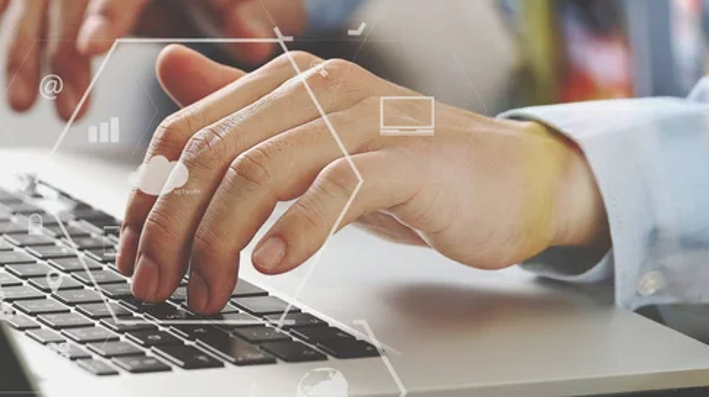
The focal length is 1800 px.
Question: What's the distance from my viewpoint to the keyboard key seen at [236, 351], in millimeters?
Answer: About 570 millimeters

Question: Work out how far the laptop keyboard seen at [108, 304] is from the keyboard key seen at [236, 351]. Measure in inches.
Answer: About 1.8 inches

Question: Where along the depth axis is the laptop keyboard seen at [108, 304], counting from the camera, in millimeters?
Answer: About 582 millimeters

